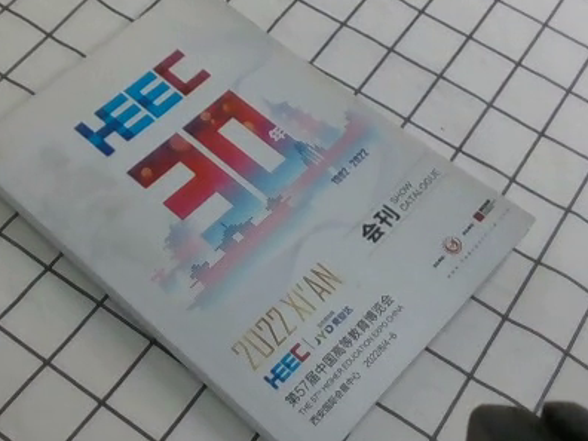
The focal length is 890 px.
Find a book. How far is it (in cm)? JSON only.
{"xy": [279, 233], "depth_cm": 55.7}
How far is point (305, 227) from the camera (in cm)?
56.2
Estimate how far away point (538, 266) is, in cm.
57.0
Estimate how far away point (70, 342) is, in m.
0.523
